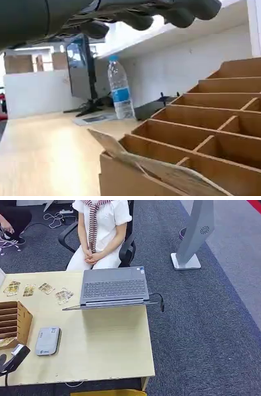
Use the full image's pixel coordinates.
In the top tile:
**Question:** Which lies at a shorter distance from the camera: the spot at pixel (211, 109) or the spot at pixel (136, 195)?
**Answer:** The spot at pixel (136, 195).

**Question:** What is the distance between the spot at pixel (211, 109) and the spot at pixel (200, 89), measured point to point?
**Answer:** 6.3 centimeters.

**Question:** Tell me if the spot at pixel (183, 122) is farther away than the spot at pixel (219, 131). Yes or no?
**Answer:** Yes.

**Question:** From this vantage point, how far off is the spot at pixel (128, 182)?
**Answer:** 19.9 centimeters.

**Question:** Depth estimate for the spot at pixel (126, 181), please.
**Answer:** 20.2 centimeters.

